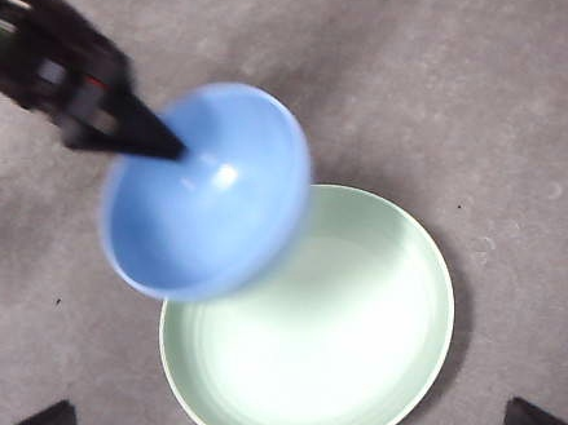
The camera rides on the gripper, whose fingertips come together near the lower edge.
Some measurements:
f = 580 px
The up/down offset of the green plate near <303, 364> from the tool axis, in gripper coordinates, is 5 inches down.
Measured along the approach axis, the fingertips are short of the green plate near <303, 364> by 9 inches.
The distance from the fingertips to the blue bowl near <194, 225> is 11 inches.
